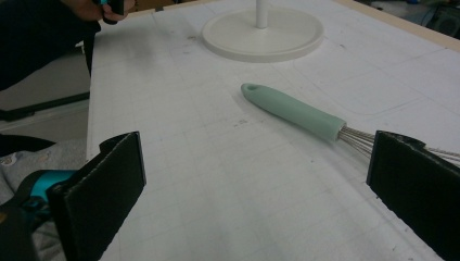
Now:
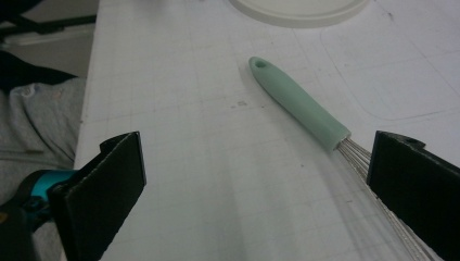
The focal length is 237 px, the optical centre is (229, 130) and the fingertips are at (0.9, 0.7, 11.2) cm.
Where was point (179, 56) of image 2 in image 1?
[175, 94]
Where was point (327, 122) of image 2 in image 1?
[323, 117]
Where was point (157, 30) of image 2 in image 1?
[151, 78]
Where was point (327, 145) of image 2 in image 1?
[329, 140]
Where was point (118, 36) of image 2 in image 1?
[115, 87]
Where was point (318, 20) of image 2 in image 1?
[288, 53]
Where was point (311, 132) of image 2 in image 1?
[312, 131]
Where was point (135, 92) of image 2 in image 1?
[138, 128]
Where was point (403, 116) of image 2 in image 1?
[380, 111]
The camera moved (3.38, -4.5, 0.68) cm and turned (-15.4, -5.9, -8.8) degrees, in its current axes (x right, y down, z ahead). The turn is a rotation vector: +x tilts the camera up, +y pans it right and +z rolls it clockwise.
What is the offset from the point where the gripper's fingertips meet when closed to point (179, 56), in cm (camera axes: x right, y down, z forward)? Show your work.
Same point in image 1: (175, 94)
Lens distortion: small
Without the rotation = (175, 94) rotated by (15.4, 5.9, 8.8) degrees = (208, 19)
Parallax in y = 19 − 56 = -37 px
Pixels from centre = 19 − 130 = -111 px
Depth = (focal length × move down − pixels from centre × move ahead) / parallax = (237 × (-4.5) − (-111) × 0.68) / (-37) = (-1066.5 − (-75.48)) / (-37) = -991.02 / (-37) = 26.8 cm
Right of the camera = (x − centre x) × depth / focal length = (179 − 229) × 26.8 / 237 = -5.7 cm
Down from the camera = (y − centre y) × depth / focal length = (56 − 130) × 26.8 / 237 = -8.4 cm
Offset = (right, down, depth) − fingertips = (-5.7, -8.4, 26.8) − (0.9, 0.7, 11.2) = (-6.6, -9.1, 15.6) cm
Would the fingertips close on that exact spot? no
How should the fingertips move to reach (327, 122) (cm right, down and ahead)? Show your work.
Same point in image 1: (323, 117)
Lens distortion: small
Without the rotation = (323, 117) rotated by (15.4, 5.9, 8.8) degrees = (364, 67)
Parallax in y = 67 − 122 = -55 px
Pixels from centre = 67 − 130 = -63 px
Depth = (focal length × move down − pixels from centre × move ahead) / parallax = (237 × (-4.5) − (-63) × 0.68) / (-55) = (-1066.5 − (-42.84)) / (-55) = -1023.66 / (-55) = 18.6 cm
Right of the camera = (x − centre x) × depth / focal length = (327 − 229) × 18.6 / 237 = 7.7 cm
Down from the camera = (y − centre y) × depth / focal length = (122 − 130) × 18.6 / 237 = -0.6 cm
Offset = (right, down, depth) − fingertips = (7.7, -0.6, 18.6) − (0.9, 0.7, 11.2) = (6.8, -1.3, 7.4) cm
Would the fingertips close on that exact spot? no
